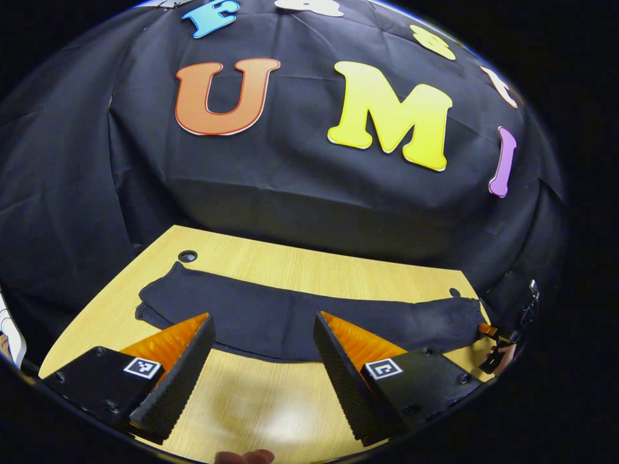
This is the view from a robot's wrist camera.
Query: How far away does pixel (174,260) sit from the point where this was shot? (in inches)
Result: 18.4 in
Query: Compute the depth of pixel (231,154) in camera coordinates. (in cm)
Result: 49.3 cm
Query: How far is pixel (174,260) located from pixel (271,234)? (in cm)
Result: 30.2 cm
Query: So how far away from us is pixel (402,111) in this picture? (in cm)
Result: 43.4 cm
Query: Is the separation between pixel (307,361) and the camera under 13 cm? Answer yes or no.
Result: No
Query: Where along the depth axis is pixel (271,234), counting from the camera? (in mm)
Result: 622 mm
